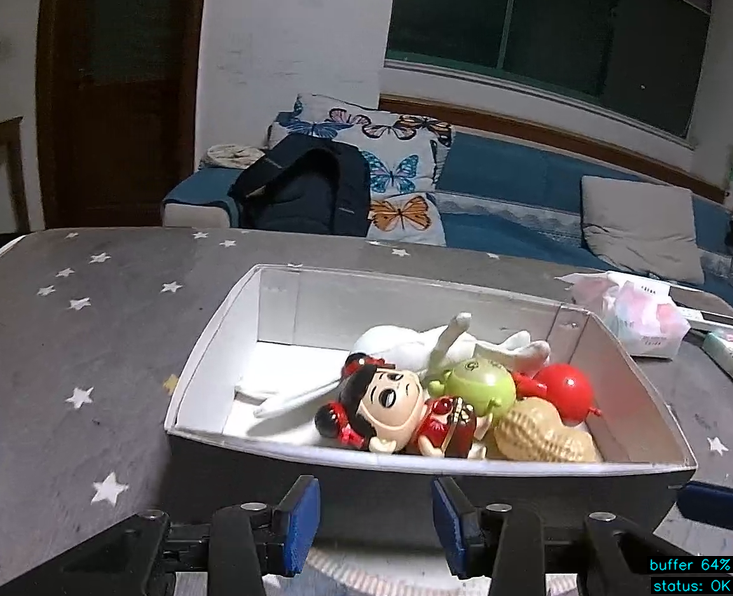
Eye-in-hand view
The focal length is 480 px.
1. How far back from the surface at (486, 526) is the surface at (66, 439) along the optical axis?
0.163 meters
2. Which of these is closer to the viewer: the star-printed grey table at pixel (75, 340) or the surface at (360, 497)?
the surface at (360, 497)
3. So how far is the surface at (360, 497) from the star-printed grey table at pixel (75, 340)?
0.312 meters
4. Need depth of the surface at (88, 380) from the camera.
0.321 meters
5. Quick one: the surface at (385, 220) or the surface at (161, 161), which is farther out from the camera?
the surface at (161, 161)
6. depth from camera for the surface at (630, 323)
0.417 meters
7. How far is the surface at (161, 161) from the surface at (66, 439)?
2.208 meters
